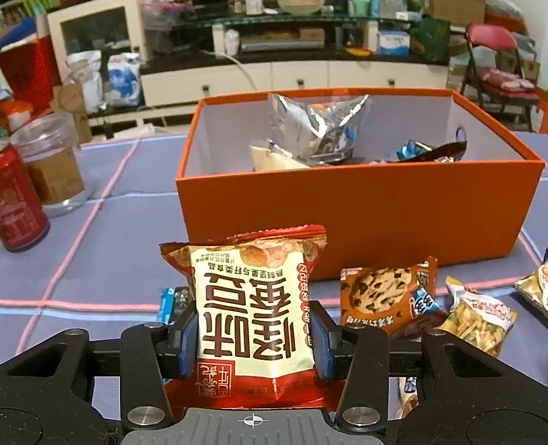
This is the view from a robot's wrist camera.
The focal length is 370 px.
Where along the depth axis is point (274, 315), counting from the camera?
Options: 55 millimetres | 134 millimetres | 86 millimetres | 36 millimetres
134 millimetres

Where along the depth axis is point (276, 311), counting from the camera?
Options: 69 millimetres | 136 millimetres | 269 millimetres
136 millimetres

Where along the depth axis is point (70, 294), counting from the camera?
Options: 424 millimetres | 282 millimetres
282 millimetres

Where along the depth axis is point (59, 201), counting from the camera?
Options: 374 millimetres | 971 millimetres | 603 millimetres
374 millimetres

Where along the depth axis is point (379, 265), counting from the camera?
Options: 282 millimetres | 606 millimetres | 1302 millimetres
282 millimetres

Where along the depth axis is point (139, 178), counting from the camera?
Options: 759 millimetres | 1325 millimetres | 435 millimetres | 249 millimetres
435 millimetres

